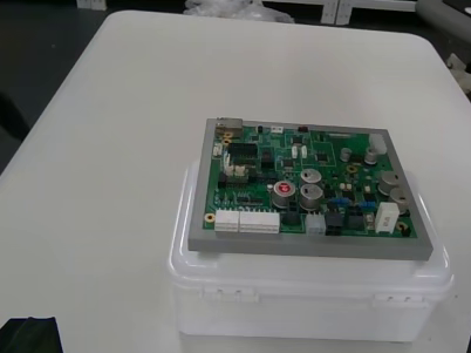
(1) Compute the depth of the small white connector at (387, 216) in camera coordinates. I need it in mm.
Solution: 367mm
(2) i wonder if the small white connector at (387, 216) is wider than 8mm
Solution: yes
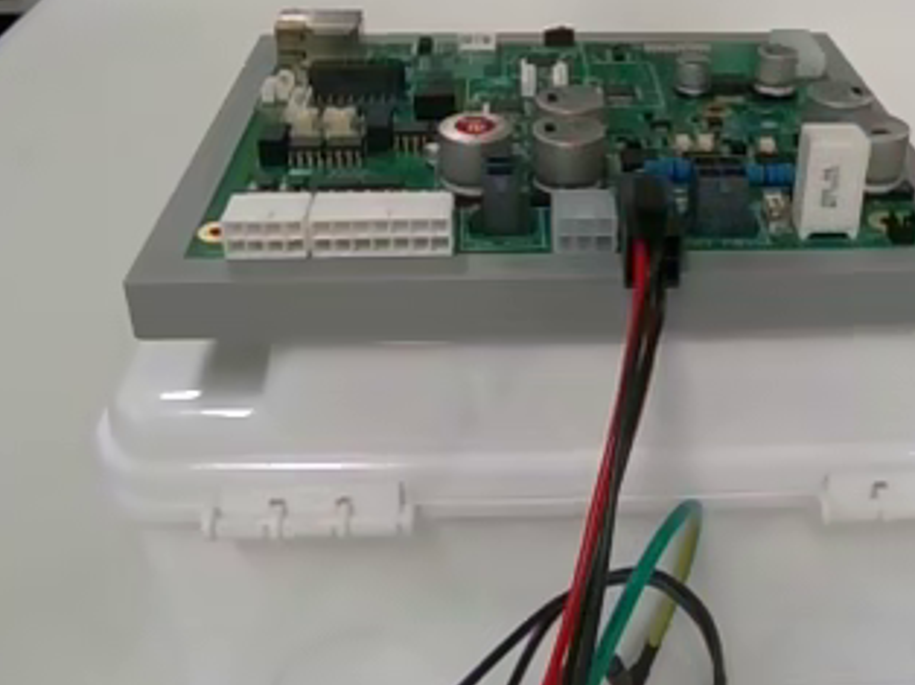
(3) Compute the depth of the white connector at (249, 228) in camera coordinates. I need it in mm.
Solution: 256mm
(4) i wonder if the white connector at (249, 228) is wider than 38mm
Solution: no
